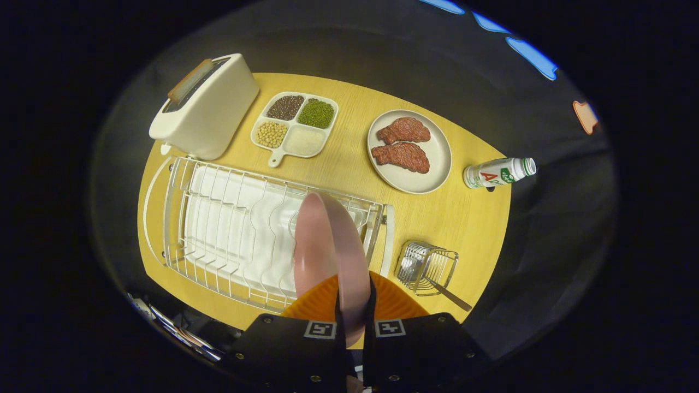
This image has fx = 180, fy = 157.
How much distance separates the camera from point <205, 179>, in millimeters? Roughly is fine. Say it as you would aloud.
two hundred seventy-two millimetres

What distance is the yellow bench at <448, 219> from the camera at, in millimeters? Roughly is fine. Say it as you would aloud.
three hundred eighty-four millimetres

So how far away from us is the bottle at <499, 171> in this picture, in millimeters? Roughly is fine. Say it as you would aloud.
two hundred eighty millimetres

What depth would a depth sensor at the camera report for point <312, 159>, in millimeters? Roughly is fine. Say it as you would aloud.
three hundred twenty-eight millimetres

